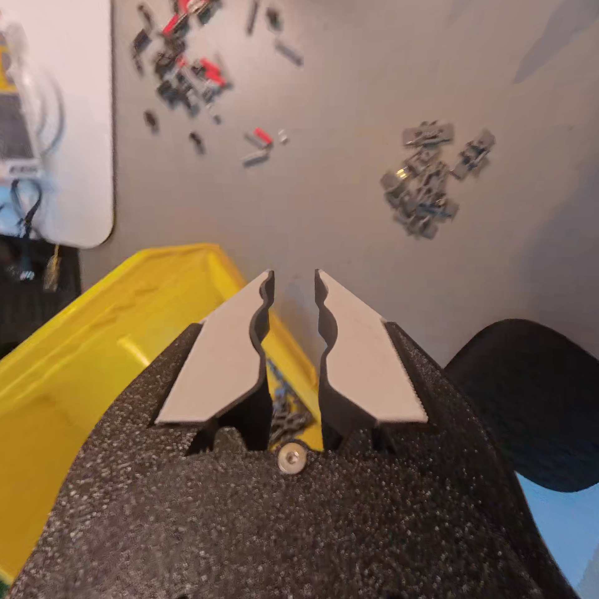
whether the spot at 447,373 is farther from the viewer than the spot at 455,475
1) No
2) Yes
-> 2
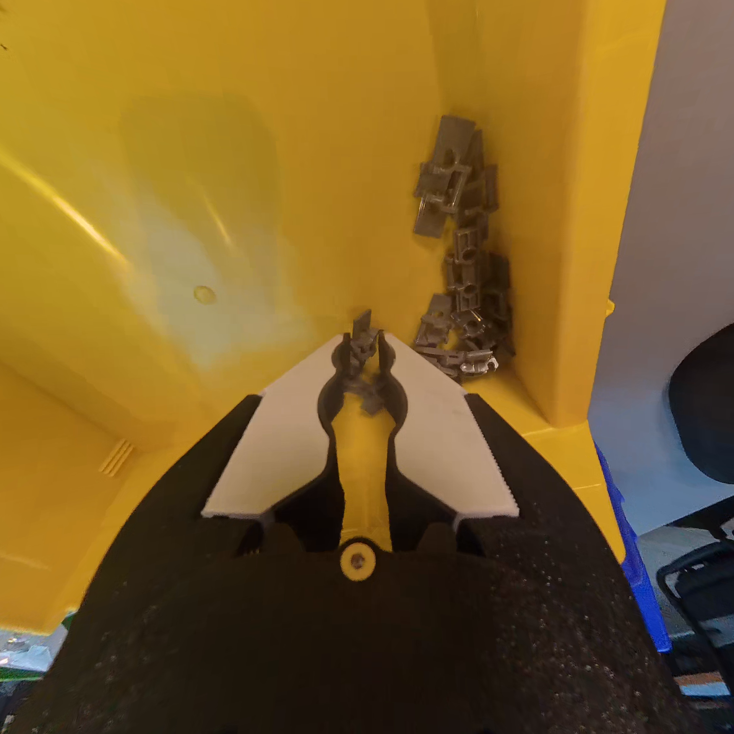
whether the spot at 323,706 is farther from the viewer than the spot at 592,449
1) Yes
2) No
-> 2
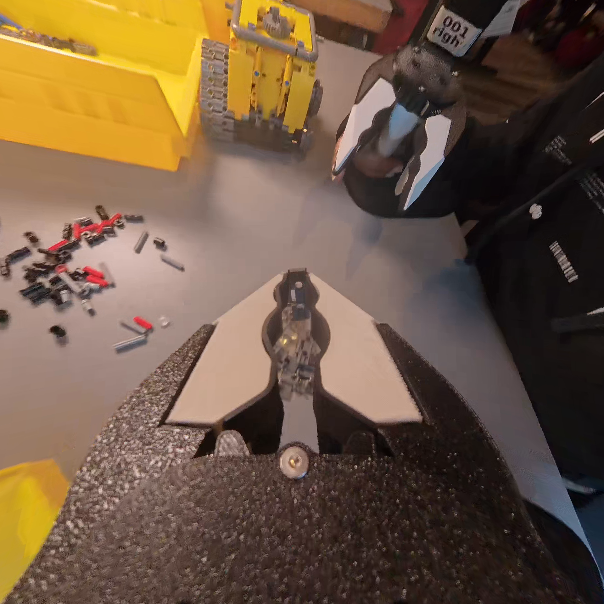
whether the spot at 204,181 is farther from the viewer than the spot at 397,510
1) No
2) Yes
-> 2
